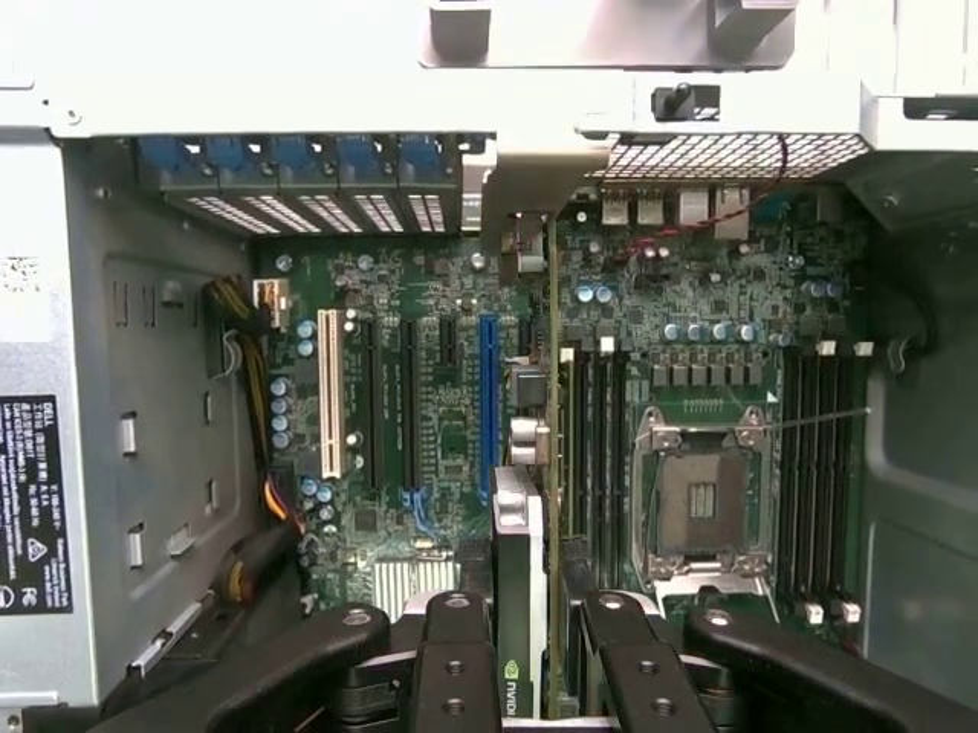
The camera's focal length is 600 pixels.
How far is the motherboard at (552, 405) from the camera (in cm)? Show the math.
Real size ≈ 31.5 cm
Edges: (271, 405), (861, 405)
Apparent size = 861 - 271 = 590 px
Depth = focal length * real size / apparent size = 600 * 31.5 / 590 = 32.0 cm
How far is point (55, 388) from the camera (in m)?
0.169
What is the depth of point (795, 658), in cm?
8.9
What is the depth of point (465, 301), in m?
0.312
